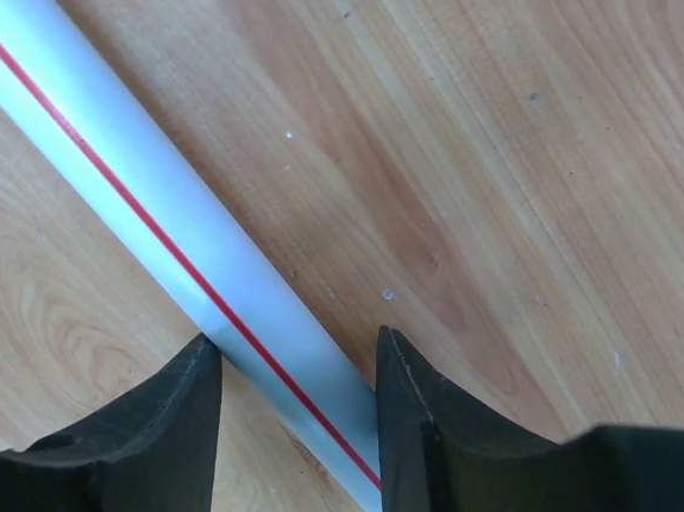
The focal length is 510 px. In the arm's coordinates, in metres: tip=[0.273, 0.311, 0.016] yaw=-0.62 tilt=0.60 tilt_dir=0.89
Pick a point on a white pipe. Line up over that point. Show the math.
White pipe: at (16, 40)
Where the gripper would land: (275, 343)
Gap right in the image: about -0.052 m
Gap up in the image: about 0.078 m
Image right, in the arm's axes = (cos(yaw), sin(yaw)) = (cos(-0.62), sin(-0.62)) = (0.814, -0.581)
Image up, in the arm's axes = (-sin(yaw), cos(yaw)) = (0.581, 0.814)
Move = gap right * image right + gap up * image up = -0.052 * (0.814, -0.581) + 0.078 * (0.581, 0.814) = (0.003, 0.094) m
Goal = tip + move = (0.273, 0.311) + (0.003, 0.094) = (0.276, 0.405) m
Distance to move = sqrt(0.003^2 + 0.094^2) = 0.094 m
Lined up before the move (within 0.02 m)? 0.094 >= 0.02, so no
